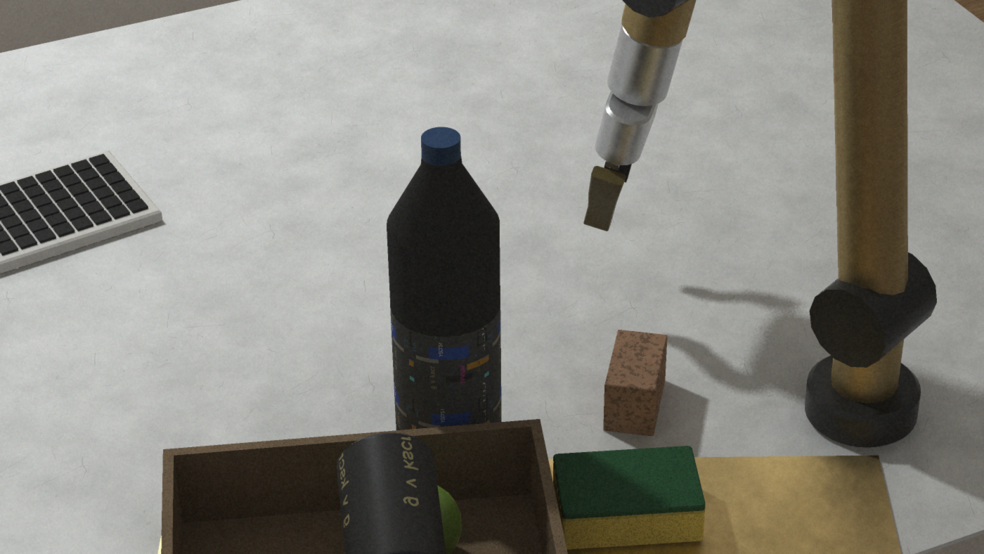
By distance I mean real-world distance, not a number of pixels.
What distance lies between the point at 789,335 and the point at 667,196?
24.5 cm

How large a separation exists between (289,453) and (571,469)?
0.742ft

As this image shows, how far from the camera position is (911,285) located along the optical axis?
172.9 cm

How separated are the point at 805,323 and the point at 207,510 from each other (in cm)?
57.7

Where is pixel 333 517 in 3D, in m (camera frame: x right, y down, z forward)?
(-0.128, 0.194, 1.711)

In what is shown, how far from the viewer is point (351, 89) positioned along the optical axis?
2261 millimetres

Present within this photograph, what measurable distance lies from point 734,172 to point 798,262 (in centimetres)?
16.2

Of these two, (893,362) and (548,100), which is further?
(548,100)

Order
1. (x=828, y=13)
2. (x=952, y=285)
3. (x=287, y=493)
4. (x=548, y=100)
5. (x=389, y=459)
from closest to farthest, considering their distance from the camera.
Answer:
(x=389, y=459), (x=287, y=493), (x=952, y=285), (x=548, y=100), (x=828, y=13)

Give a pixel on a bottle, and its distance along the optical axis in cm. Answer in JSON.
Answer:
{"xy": [444, 293], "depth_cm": 162.9}

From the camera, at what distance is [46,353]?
74.66 inches

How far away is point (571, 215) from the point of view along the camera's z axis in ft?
6.775

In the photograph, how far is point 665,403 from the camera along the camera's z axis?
183.1 cm

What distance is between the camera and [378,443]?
1574 millimetres

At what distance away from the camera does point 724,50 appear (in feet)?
7.614

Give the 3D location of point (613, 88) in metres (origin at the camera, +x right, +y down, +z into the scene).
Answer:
(0.103, -0.160, 1.806)

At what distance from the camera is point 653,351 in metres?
1.807
